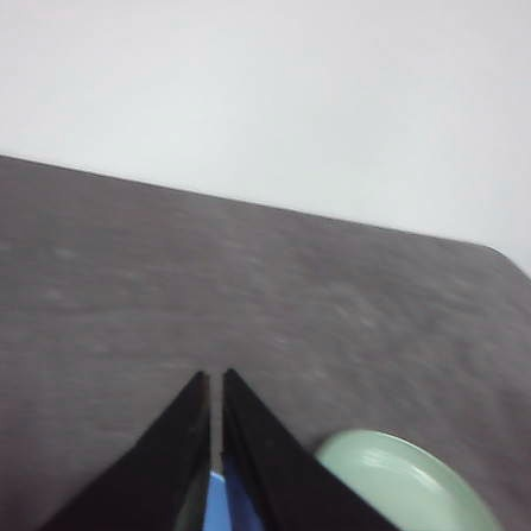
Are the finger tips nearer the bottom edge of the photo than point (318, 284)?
Yes.
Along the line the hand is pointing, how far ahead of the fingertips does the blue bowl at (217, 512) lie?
About 19.3 centimeters, forward only.
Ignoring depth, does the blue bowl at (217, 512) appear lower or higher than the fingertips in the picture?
The blue bowl at (217, 512) is lower in the picture.
